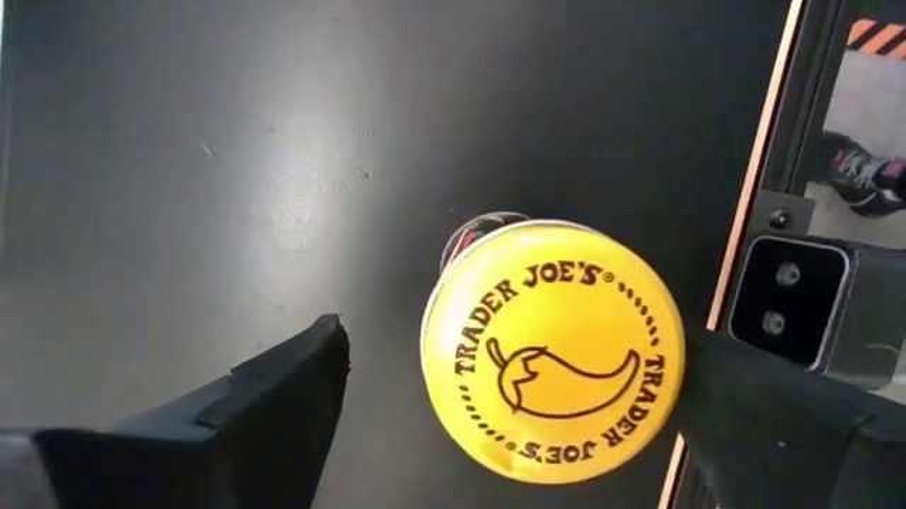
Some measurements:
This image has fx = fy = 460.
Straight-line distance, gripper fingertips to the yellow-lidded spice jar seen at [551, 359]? About 3.1 centimetres from the yellow-lidded spice jar seen at [551, 359].
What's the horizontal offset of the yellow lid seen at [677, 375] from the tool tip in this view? About 3.0 centimetres to the right, I think.
